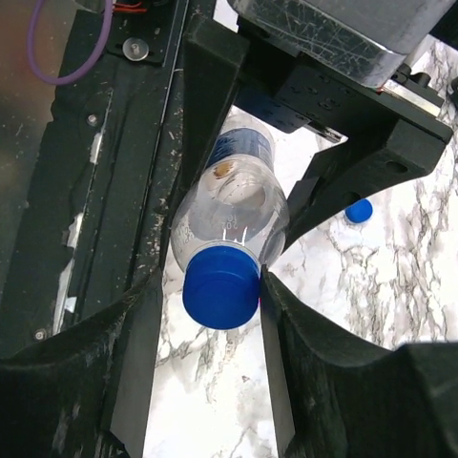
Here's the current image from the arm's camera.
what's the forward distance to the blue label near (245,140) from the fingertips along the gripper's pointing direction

0.105 m.

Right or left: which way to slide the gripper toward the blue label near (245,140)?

Right.

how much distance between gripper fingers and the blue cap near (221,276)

0.013 m.

